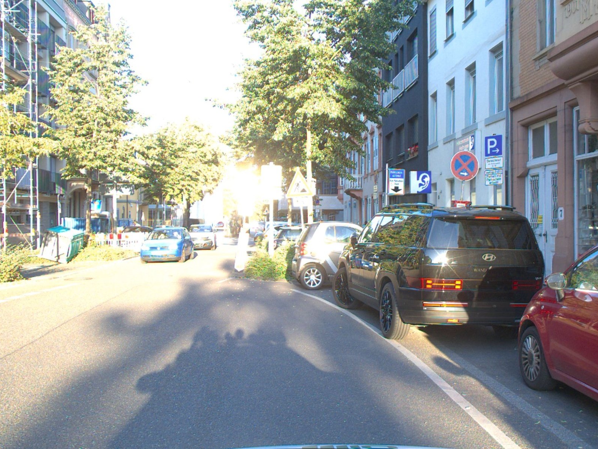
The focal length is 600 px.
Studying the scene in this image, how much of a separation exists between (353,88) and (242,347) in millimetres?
11958

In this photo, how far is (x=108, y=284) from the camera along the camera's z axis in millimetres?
15563

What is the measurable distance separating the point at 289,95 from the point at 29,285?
29.5ft

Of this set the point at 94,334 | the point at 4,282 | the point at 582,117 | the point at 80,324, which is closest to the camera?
the point at 94,334

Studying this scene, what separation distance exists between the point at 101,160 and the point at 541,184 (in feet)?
63.5

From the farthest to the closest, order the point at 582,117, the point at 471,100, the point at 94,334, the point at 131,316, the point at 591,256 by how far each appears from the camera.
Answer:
1. the point at 471,100
2. the point at 582,117
3. the point at 131,316
4. the point at 94,334
5. the point at 591,256

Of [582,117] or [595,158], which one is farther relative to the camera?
[595,158]

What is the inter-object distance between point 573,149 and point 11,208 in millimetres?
24041

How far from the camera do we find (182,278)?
55.7ft

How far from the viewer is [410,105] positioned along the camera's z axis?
2648cm

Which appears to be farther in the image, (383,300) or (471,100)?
(471,100)

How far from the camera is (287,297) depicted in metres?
12.4

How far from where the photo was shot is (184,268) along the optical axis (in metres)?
21.4

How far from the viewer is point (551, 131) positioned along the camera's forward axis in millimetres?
14553

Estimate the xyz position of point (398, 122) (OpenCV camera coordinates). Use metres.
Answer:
(4.81, -4.69, 28.85)

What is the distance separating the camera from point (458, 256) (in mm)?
7103

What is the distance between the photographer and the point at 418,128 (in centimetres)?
2518

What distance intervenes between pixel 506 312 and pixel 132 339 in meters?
4.70

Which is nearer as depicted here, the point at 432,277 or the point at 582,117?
the point at 432,277

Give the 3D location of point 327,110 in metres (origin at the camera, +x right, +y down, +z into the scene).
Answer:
(0.85, -3.16, 17.62)

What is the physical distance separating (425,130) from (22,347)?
19.7m

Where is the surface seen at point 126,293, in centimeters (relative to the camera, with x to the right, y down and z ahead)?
(-368, 141, 1299)

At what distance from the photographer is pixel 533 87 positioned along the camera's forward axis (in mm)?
14838
